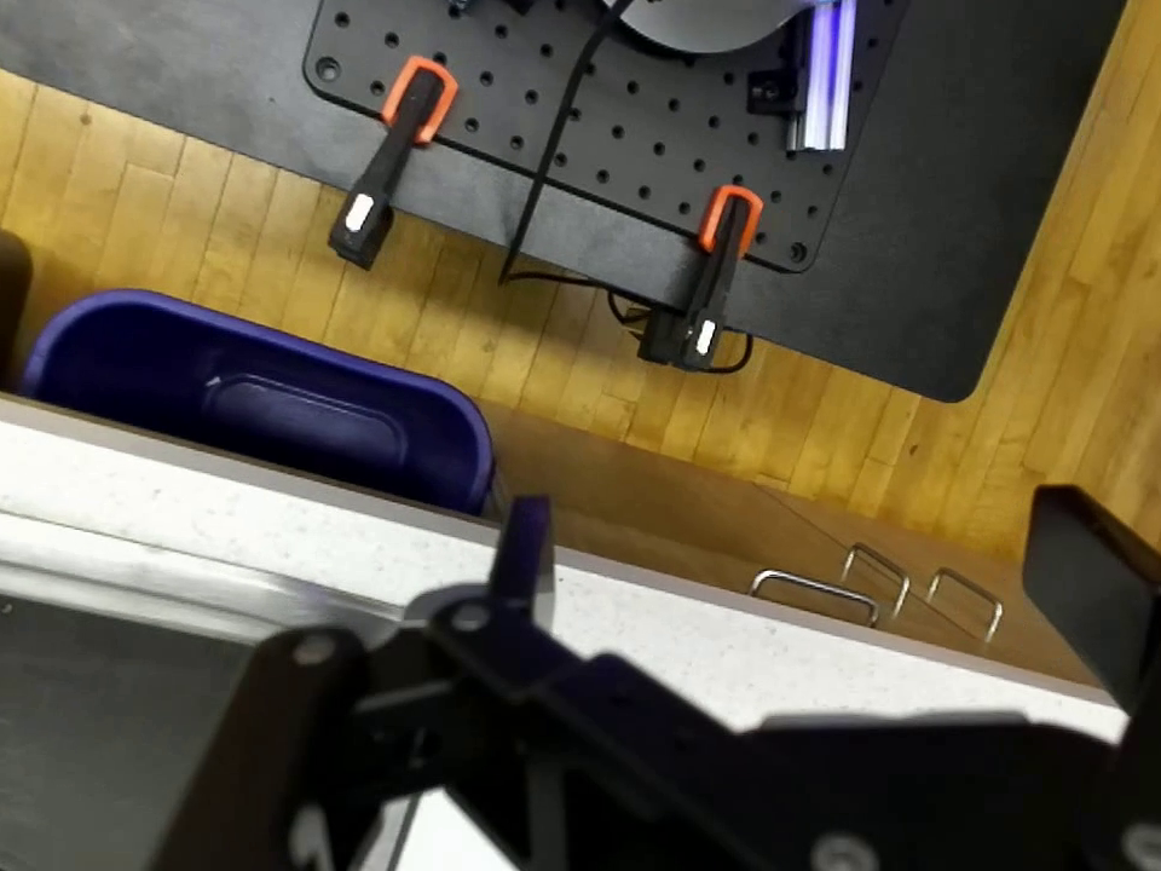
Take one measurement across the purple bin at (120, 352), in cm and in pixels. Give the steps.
Real span ≈ 37.0 cm
Opposite edges: (41, 332), (492, 453)
Span in pixels = √((492 − 41)² + (453 − 332)²) = 467 px
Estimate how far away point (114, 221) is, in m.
1.104
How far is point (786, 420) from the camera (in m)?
1.351
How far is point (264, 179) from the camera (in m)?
1.134
